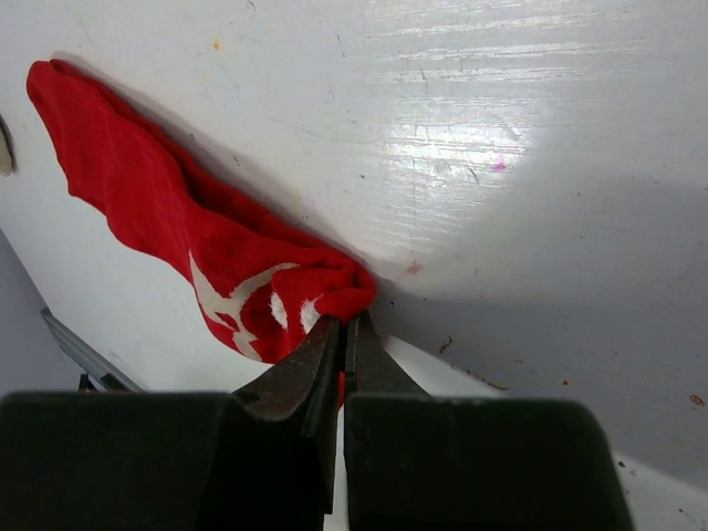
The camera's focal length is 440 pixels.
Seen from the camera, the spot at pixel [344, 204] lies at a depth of 13 cm.
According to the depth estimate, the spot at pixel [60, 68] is 20 cm from the camera.
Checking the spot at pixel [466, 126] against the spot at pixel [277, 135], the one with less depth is the spot at pixel [466, 126].
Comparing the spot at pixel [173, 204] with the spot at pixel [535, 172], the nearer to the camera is the spot at pixel [535, 172].
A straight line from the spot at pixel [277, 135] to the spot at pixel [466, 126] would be 7 cm long.
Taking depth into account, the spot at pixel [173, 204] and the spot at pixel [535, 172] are 14 cm apart.
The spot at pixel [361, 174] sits 12 cm from the camera.
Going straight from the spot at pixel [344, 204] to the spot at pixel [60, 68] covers 17 cm.
